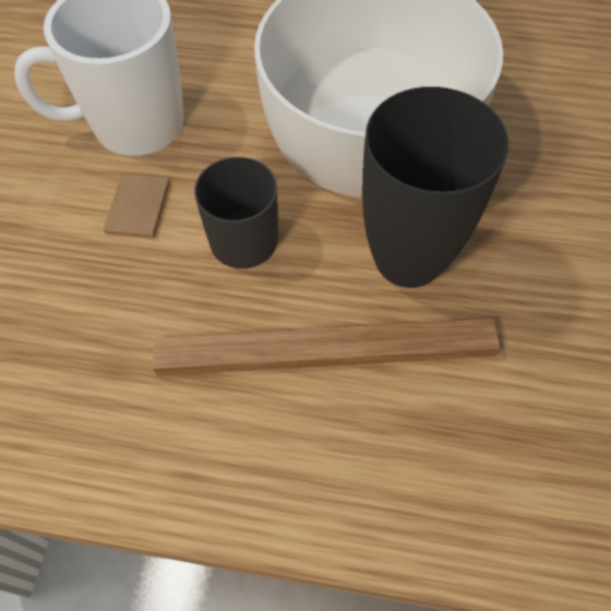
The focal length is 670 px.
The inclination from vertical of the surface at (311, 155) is 5°.
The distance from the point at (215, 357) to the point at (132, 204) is 0.15 m.
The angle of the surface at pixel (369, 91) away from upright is 90°.
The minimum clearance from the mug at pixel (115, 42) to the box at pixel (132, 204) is 0.02 m.
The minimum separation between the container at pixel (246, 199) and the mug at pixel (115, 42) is 0.08 m.
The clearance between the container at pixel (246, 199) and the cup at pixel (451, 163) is 0.06 m.
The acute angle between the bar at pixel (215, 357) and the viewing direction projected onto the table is 88°.
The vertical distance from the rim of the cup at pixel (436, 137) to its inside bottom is 0.12 m.
